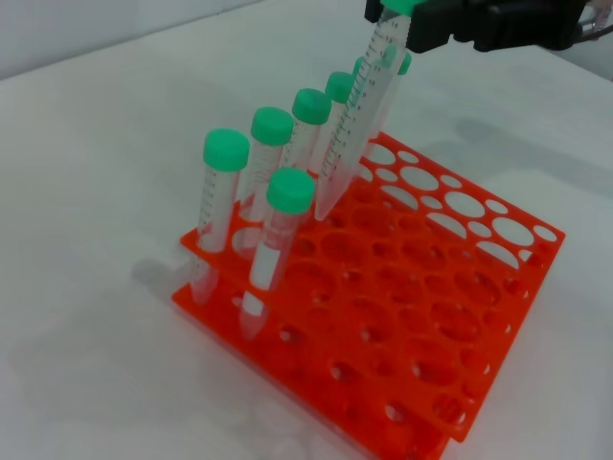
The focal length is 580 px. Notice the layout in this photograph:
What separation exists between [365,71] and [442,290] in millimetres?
129

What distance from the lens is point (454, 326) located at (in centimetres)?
31.6

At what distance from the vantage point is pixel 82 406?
277 mm

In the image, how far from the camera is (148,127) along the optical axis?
0.456 meters

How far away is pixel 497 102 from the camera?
0.665 metres

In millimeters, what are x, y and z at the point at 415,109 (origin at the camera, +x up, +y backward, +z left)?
(125, -598, -117)

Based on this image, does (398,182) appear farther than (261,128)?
Yes

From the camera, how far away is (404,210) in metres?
0.378

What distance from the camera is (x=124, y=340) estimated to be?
0.309m

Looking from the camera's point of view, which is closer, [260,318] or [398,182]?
[260,318]

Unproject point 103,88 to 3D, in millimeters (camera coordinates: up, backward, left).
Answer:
(117, -480, 160)

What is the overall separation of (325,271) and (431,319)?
0.210ft

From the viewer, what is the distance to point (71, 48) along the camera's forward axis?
50.3 centimetres

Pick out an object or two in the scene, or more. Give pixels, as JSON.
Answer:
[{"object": "test tube", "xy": [359, 126]}]

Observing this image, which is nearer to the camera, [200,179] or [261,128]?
[261,128]

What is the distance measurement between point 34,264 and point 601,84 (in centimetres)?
75.4

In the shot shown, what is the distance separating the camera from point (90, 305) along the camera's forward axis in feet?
1.050

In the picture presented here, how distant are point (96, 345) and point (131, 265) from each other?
0.195 feet
